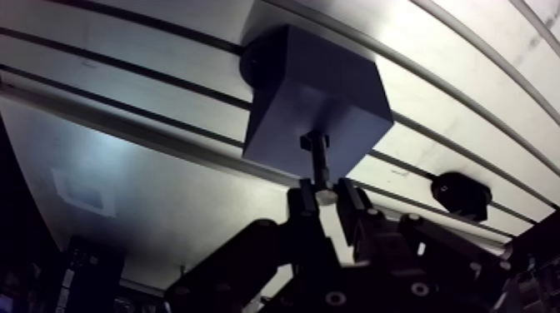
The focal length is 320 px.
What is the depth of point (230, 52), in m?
0.24
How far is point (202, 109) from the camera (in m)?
0.28
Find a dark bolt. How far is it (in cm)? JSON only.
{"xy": [317, 160], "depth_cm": 18.8}
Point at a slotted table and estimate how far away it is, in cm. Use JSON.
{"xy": [150, 179], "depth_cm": 35.1}
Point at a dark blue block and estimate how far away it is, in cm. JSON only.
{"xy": [321, 95], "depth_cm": 17.5}
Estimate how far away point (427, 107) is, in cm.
25.5
